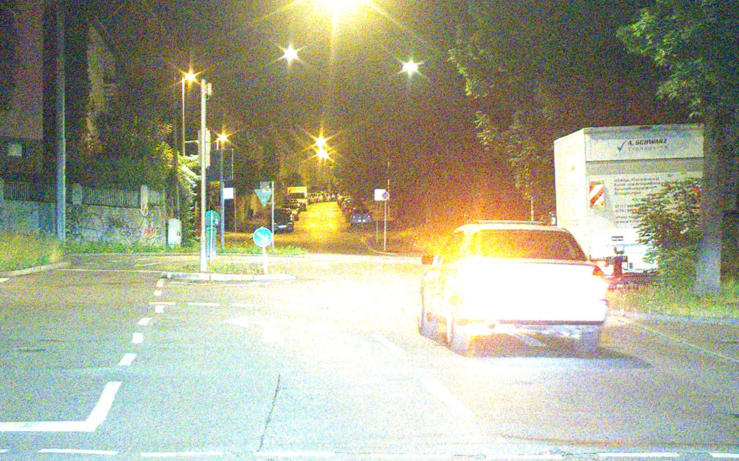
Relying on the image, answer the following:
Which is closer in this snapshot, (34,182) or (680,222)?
(680,222)

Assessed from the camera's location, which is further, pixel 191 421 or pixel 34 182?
pixel 34 182

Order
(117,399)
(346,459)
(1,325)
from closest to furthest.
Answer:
1. (346,459)
2. (117,399)
3. (1,325)

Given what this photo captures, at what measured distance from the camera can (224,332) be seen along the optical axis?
74.2 feet

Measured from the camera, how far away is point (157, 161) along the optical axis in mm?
75032

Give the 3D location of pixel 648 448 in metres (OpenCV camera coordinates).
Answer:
(1.85, 1.44, 12.13)

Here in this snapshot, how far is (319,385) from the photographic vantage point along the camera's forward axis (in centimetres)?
1610

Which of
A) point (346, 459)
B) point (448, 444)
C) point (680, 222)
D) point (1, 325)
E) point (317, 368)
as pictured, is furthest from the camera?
point (680, 222)

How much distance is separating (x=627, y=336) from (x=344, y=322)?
13.3 ft

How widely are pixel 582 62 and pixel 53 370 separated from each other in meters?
27.0

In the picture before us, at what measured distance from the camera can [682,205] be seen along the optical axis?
31588 mm

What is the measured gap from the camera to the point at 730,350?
20.9m

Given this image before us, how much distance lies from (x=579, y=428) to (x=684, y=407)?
6.36ft

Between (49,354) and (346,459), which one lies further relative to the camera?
(49,354)

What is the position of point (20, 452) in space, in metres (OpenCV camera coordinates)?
(-2.23, 1.41, 11.60)

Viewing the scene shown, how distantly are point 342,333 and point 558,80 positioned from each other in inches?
832

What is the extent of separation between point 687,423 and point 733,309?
12.0 m

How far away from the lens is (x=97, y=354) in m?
19.2

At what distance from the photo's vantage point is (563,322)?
18903 mm

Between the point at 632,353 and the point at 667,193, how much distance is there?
11488mm

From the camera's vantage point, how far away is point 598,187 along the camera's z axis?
32.1 meters

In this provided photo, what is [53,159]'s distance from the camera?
72.8 metres

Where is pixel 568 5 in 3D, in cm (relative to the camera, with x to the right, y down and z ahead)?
(459, -517, 4214)
